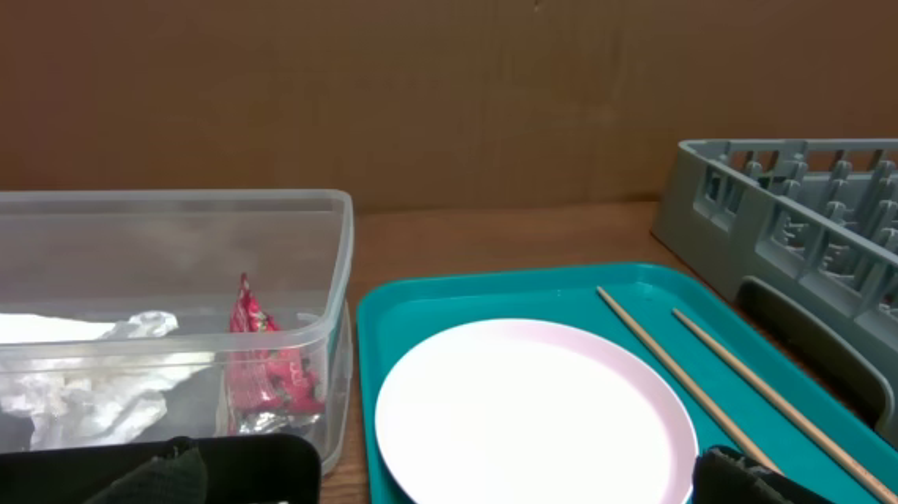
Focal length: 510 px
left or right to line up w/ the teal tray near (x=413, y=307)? left
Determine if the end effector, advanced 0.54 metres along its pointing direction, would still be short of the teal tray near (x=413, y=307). no
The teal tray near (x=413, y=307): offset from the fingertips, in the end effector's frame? left 0.032 metres, then down 0.133 metres, then forward 0.306 metres
